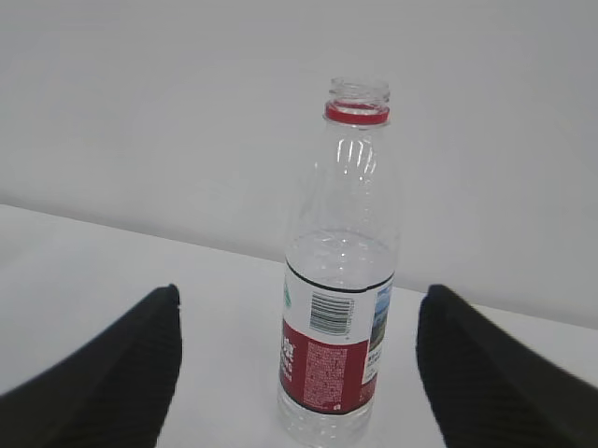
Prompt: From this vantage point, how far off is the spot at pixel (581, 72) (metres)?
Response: About 0.354 m from the camera.

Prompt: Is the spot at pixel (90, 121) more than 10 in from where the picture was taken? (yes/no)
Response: yes

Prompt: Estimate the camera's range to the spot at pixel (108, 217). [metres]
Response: The depth is 0.555 m.

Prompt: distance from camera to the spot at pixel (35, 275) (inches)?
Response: It's 17.5 in away.

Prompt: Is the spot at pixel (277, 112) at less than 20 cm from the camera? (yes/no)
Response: no

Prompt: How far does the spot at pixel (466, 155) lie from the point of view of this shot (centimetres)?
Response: Roughly 40.5 cm from the viewpoint.

